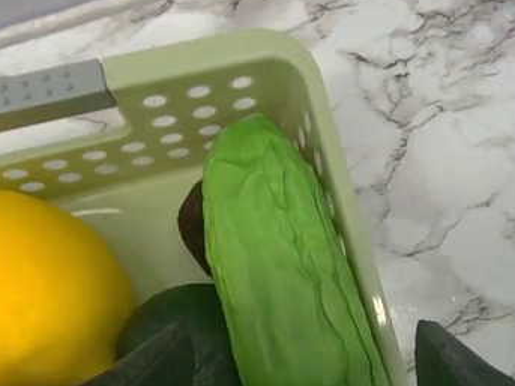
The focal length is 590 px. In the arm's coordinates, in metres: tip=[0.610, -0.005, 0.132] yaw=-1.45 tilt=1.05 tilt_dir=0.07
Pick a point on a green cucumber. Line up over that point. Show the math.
Green cucumber: at (304, 346)
Going straight down, the gripper lands at: (300, 339)
Offset right in the image ~ 0.002 m
Offset up in the image ~ -0.002 m
Image right, in the arm's axes = (cos(yaw), sin(yaw)) = (cos(-1.45), sin(-1.45)) = (0.121, -0.993)
Image up, in the arm's axes = (-sin(yaw), cos(yaw)) = (0.993, 0.121)
Move = offset right * image right + offset up * image up = 0.002 * (0.121, -0.993) + (-0.002) * (0.993, 0.121) = (-0.002, -0.002) m
Goal = tip + move = (0.610, -0.005) + (-0.002, -0.002) = (0.608, -0.007) m
Length of the move = sqrt((-0.002)**2 + (-0.002)**2) = 0.003 m
Lined up already (within 0.02 m)? 0.003 < 0.02, so yes
